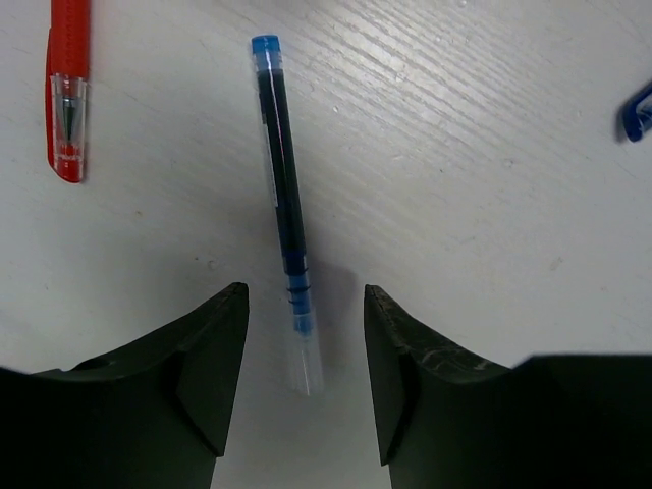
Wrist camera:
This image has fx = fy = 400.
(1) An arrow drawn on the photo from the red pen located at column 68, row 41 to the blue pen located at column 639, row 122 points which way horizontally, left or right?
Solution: Right.
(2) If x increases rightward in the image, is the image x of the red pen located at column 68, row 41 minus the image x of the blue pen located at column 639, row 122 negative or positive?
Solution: Negative.
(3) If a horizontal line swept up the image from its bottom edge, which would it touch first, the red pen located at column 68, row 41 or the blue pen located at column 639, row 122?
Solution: The blue pen.
